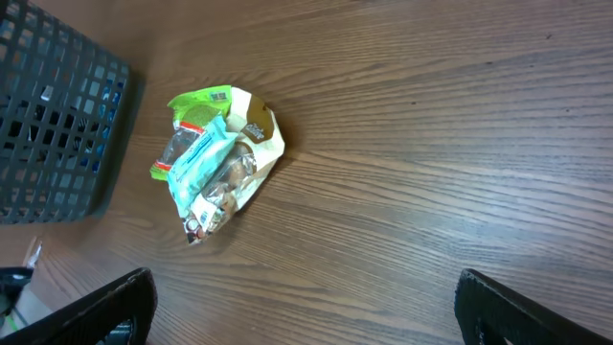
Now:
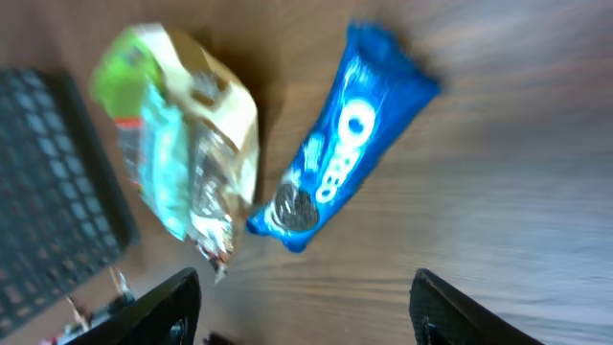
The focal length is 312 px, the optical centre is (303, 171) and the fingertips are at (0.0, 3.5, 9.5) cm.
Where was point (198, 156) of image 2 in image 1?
[227, 164]
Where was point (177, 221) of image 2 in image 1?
[188, 197]
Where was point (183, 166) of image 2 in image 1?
[216, 165]
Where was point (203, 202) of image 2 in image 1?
[213, 193]
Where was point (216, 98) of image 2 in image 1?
[260, 139]
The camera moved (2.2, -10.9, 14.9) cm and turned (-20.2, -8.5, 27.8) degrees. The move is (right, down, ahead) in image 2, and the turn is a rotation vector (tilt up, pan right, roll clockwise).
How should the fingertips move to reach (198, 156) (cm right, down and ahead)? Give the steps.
In image 1: (227, 164)
Lens distortion: small
Corrected for the turn = (227, 164) rotated by (20.2, 8.5, -27.8) degrees = (249, 82)
Parallax in y = 82 − 156 = -74 px
Pixels from centre = 82 − 171 = -89 px
Depth = (focal length × move down − pixels from centre × move ahead) / parallax = (312 × (-10.9) − (-89) × 14.9) / (-74) = (-3400.8 − (-1326.1)) / (-74) = -2074.7 / (-74) = 28.0 cm
Right of the camera = (x − centre x) × depth / focal length = (198 − 303) × 28.0 / 312 = -9.4 cm
Down from the camera = (y − centre y) × depth / focal length = (156 − 171) × 28.0 / 312 = -1.3 cm
Offset = (right, down, depth) − fingertips = (-9.4, -1.3, 28.0) − (0.0, 3.5, 9.5) = (-9.4, -4.8, 18.5) cm
Between the fingers? no
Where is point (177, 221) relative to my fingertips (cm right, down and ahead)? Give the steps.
In image 1: (188, 197)
Lens distortion: small
Corrected for the turn = (188, 197) rotated by (20.2, 8.5, -27.8) degrees = (235, 129)
Parallax in y = 129 − 221 = -92 px
Pixels from centre = 129 − 171 = -42 px
Depth = (focal length × move down − pixels from centre × move ahead) / parallax = (312 × (-10.9) − (-42) × 14.9) / (-92) = (-3400.8 − (-625.8)) / (-92) = -2775 / (-92) = 30.2 cm
Right of the camera = (x − centre x) × depth / focal length = (177 − 303) × 30.2 / 312 = -12.2 cm
Down from the camera = (y − centre y) × depth / focal length = (221 − 171) × 30.2 / 312 = 4.8 cm
Offset = (right, down, depth) − fingertips = (-12.2, 4.8, 30.2) − (0.0, 3.5, 9.5) = (-12.2, 1.3, 20.7) cm
Between the fingers? no
